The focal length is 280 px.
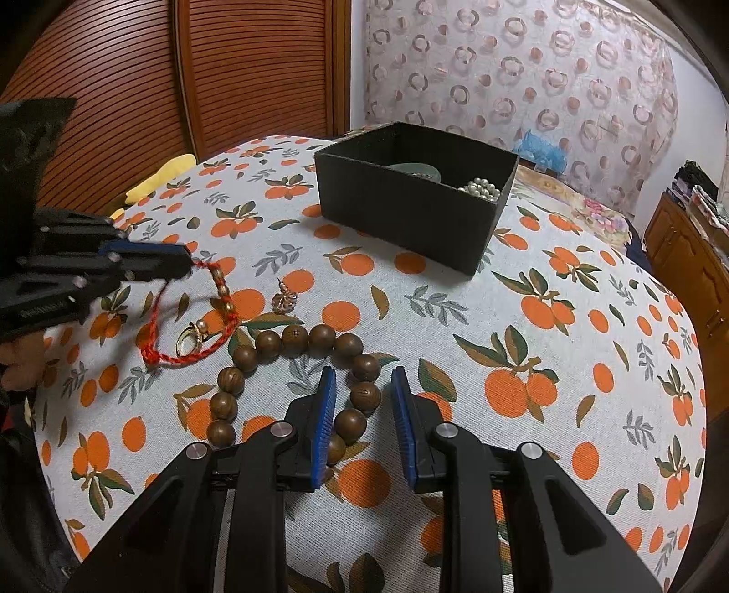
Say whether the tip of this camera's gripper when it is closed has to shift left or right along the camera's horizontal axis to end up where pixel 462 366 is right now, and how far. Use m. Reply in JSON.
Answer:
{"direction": "right", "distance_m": 0.050}

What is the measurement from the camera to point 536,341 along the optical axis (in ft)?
0.471

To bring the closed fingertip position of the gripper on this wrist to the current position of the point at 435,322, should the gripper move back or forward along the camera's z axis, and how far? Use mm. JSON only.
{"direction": "forward", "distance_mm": 24}

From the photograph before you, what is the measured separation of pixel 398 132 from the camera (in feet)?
0.797

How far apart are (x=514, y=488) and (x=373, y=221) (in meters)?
0.177

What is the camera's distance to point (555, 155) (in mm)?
1328

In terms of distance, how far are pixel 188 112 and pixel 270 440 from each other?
3.156 ft

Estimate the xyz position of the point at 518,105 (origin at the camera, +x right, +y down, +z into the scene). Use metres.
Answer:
(1.039, -1.349, 1.292)

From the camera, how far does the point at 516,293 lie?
0.167 meters

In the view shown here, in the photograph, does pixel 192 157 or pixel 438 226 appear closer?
pixel 438 226

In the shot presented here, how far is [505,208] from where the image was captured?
0.236 metres

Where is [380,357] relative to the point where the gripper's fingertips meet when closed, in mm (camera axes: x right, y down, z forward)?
(8, -12, 11)

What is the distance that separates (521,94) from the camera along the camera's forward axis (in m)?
1.223

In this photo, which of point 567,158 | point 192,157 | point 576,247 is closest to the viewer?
point 576,247

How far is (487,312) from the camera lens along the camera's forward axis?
6.21 inches

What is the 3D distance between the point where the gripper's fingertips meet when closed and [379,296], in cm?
5.7

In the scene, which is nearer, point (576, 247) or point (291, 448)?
point (291, 448)

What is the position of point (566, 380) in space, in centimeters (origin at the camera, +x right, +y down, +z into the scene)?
(11.6, 4.2, 12.6)

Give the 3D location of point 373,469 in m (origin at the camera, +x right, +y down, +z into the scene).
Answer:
(0.005, 0.068, 0.105)

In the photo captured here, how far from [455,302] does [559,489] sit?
4.91 inches

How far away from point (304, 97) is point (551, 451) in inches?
52.36

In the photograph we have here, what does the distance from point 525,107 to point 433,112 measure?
688mm

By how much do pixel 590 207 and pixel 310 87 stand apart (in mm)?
1349

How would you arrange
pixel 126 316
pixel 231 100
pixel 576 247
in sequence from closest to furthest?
pixel 126 316
pixel 576 247
pixel 231 100

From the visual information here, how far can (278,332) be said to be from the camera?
0.489 feet

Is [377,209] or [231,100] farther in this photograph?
[231,100]

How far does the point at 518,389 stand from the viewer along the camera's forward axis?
0.411 feet
